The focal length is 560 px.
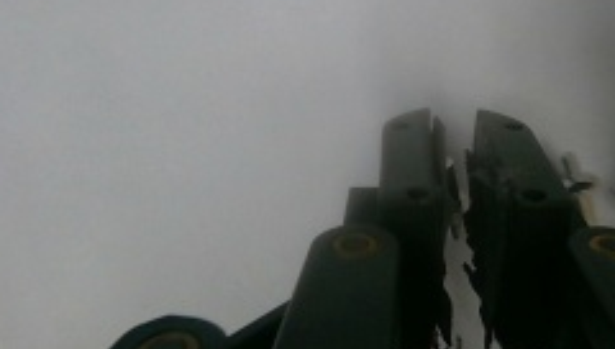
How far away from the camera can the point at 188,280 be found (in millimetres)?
133

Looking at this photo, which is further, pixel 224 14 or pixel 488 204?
pixel 224 14

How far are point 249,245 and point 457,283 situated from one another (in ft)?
0.163

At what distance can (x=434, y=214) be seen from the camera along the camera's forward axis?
76 millimetres

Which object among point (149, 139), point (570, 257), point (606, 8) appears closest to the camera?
point (570, 257)

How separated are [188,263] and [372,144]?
4.9cm

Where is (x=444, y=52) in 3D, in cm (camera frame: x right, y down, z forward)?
(3.0, -2.6, 11.6)

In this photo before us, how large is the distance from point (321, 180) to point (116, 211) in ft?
0.154

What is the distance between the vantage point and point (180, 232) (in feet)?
0.433

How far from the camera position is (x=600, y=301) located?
59mm

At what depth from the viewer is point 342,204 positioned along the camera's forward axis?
4.89 inches

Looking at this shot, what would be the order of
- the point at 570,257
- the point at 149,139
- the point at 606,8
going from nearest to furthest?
the point at 570,257 < the point at 606,8 < the point at 149,139

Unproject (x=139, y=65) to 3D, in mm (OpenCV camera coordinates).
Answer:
(-36, -24, 128)

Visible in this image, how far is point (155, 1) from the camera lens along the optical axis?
0.413 feet

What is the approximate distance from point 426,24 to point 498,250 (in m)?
0.059

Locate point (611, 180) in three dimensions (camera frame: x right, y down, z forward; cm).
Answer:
(6.6, 0.2, 11.3)

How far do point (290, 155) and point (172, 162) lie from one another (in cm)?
2.6

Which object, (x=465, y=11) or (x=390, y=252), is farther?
(x=465, y=11)

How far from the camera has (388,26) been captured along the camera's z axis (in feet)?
0.385

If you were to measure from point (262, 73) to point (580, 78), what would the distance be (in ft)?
0.227

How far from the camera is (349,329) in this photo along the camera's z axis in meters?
0.059

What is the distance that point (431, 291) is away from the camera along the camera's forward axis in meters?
0.077
